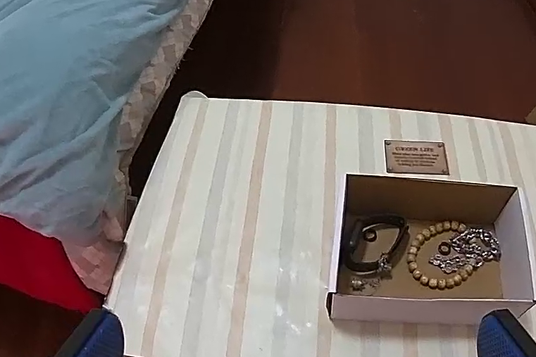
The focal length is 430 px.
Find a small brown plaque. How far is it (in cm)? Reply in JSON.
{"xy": [401, 155], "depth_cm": 49.8}
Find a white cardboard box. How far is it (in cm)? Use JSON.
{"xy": [507, 282], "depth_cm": 38.0}
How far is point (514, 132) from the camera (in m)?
0.511
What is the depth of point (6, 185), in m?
0.397
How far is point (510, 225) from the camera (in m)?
0.388
